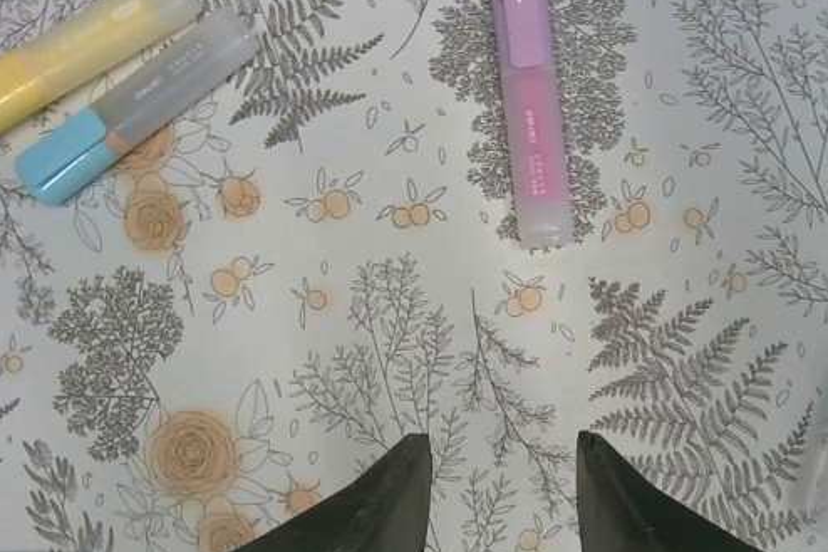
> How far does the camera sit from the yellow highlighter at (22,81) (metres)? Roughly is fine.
0.27 m
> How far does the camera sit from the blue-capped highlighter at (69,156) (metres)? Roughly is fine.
0.27 m
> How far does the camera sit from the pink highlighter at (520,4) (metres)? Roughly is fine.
0.27 m
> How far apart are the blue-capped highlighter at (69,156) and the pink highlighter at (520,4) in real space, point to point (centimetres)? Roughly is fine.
20 cm
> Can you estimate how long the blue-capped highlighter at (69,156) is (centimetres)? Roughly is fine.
12 cm
